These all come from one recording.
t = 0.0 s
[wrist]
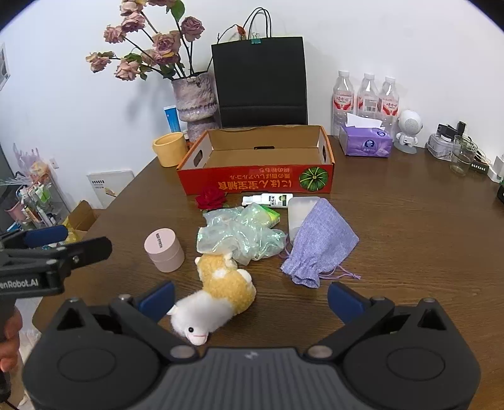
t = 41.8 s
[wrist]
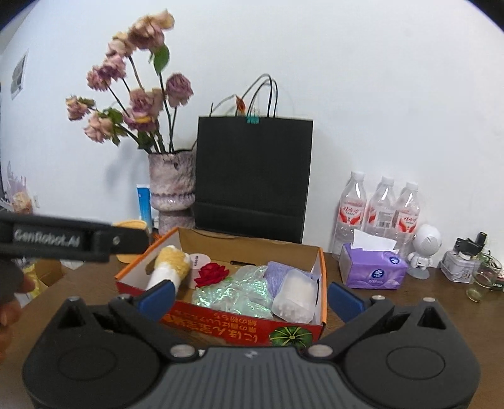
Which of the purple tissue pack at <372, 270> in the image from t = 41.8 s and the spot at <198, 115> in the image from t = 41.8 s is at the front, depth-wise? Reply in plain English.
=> Weighing the purple tissue pack at <372, 270> in the image from t = 41.8 s against the spot at <198, 115> in the image from t = 41.8 s for camera distance, the nearer is the purple tissue pack at <372, 270> in the image from t = 41.8 s.
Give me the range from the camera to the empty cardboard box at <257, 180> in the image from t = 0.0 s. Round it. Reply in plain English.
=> The scene depth at the empty cardboard box at <257, 180> in the image from t = 0.0 s is 19 in.
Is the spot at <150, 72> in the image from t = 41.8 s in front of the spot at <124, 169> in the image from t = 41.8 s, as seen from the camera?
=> yep
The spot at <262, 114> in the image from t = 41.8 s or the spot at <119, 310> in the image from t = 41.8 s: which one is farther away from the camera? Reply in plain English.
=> Of the spot at <262, 114> in the image from t = 41.8 s and the spot at <119, 310> in the image from t = 41.8 s, the one farther from the camera is the spot at <262, 114> in the image from t = 41.8 s.
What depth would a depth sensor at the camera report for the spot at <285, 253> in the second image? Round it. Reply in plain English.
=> The depth of the spot at <285, 253> in the second image is 19 in.
